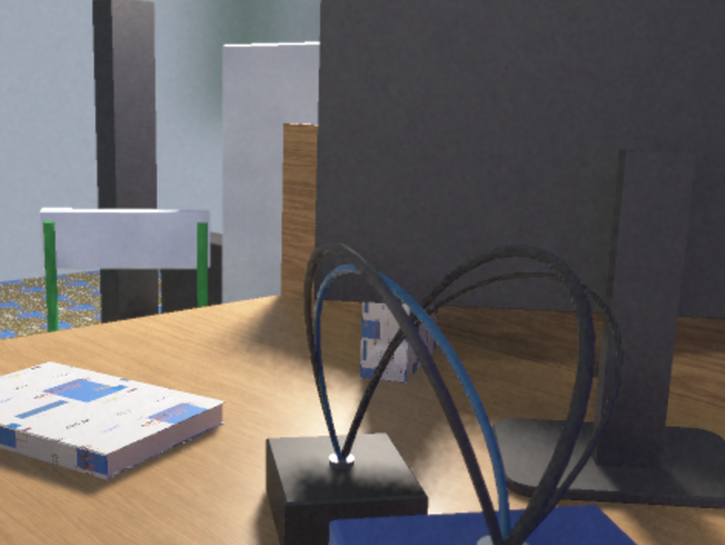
Question: How far back from the lens is the book located at (86, 417)? Use millimeters. Leave out the unit.
Answer: 828

Question: Does the spot at (365, 428) appear deeper in the image than the spot at (176, 320)? Return a boolean.
Answer: false

Question: Say how far the book located at (86, 417) is from the monitor located at (647, 123). Use millimeters. Leave out the unit.
Answer: 553

Question: Which has more distance from the camera: the spot at (468, 103) or the spot at (233, 327)?
Answer: spot at (233, 327)

Question: Can you tell how far the monitor located at (647, 123) is from the camera? Use millimeters. Leave out the unit.
Answer: 763

Question: Is the spot at (724, 534) at less than 300 millimeters from the camera? Return a boolean.
Answer: false

